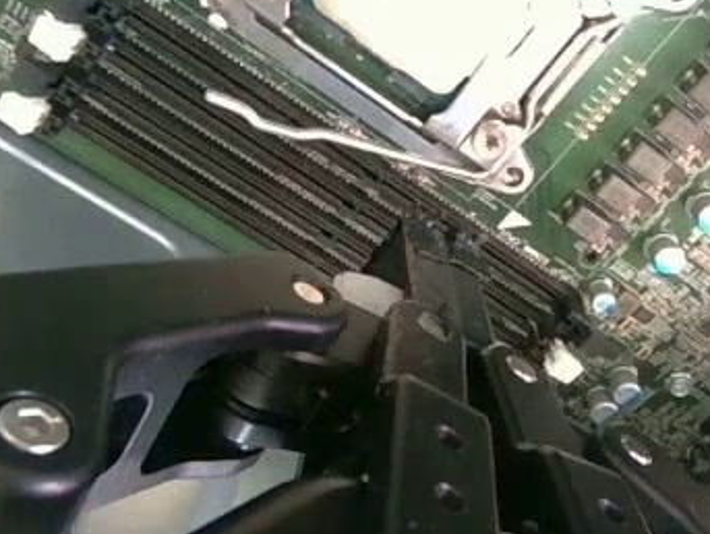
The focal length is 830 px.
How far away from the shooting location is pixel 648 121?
19.7 centimetres

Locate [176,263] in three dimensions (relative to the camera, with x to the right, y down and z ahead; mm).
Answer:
(-22, 0, 102)

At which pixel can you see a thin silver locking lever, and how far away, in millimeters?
(288, 131), 202 millimeters

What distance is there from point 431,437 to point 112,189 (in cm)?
14.7

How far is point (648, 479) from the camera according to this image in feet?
0.356

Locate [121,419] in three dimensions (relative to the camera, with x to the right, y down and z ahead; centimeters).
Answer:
(-2.6, 1.7, 9.1)

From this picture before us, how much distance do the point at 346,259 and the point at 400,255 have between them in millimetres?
74

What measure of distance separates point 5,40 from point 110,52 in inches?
1.07

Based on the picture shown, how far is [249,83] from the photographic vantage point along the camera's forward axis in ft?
0.644

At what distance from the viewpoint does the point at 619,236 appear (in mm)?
213

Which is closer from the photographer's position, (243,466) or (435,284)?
(243,466)

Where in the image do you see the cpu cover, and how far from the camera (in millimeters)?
(539,81), 189 millimeters

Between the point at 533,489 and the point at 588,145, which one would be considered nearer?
the point at 533,489

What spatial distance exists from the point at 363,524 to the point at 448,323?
0.051 meters

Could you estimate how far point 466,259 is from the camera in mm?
155

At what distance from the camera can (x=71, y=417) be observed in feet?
0.236

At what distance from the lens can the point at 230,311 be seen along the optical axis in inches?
3.87

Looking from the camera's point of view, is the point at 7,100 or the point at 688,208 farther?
the point at 688,208

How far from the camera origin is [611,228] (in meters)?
0.212
